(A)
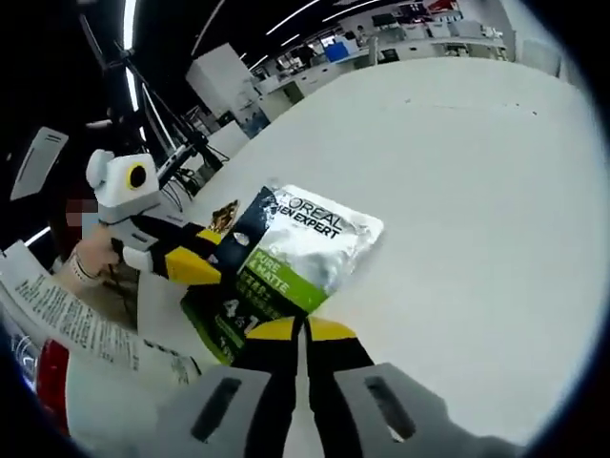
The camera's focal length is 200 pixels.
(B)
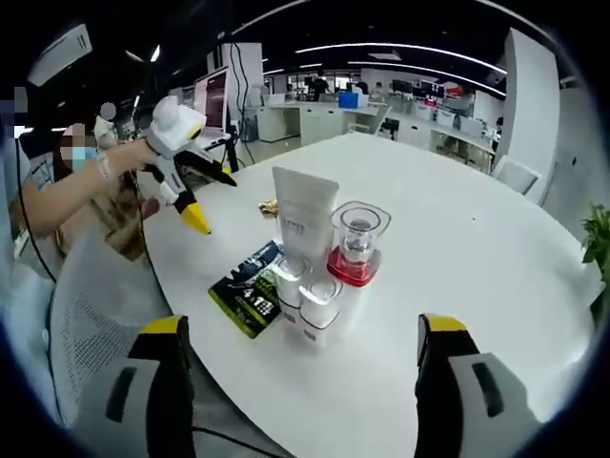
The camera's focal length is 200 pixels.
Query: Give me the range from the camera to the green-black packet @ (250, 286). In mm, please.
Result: 282 millimeters
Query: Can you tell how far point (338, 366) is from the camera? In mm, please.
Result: 188 millimeters
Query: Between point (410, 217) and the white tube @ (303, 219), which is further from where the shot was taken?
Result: point (410, 217)
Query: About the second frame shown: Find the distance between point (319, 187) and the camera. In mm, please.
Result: 136 millimeters
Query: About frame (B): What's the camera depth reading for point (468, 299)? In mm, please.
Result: 225 millimeters
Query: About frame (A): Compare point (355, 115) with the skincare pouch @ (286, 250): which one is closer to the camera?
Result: the skincare pouch @ (286, 250)
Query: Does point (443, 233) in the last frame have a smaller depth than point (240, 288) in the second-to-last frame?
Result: no
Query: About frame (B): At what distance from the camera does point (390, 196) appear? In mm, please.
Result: 472 millimeters
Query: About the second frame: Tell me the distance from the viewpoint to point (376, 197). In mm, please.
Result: 469 millimeters
